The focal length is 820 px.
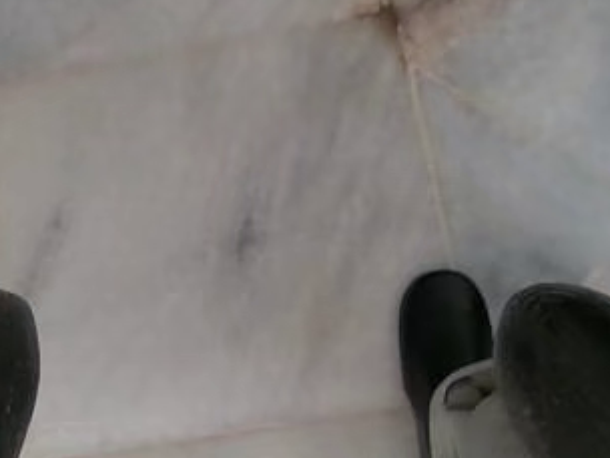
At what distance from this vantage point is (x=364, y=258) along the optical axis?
0.68m

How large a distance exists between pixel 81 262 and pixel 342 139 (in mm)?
241

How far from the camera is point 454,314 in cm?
65.4

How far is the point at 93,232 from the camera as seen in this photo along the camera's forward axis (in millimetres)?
678

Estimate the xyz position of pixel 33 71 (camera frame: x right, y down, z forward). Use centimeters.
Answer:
(-23.3, -13.5, 68.5)

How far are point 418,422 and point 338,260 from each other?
0.478 feet

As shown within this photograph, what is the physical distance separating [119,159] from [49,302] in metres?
0.14

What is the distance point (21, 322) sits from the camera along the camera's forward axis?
0.10m

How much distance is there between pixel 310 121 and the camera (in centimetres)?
68.4

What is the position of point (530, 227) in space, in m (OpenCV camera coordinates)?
(0.179, 0.000, 0.680)

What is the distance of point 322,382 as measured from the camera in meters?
0.67

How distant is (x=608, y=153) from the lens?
684 millimetres

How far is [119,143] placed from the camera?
68.2 cm

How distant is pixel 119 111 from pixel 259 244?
0.16 metres

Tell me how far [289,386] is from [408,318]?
4.38 inches

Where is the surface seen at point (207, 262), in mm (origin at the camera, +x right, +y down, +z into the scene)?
(-81, 28, 678)

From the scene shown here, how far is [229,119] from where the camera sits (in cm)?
68.4

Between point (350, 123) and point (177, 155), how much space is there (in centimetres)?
14.5
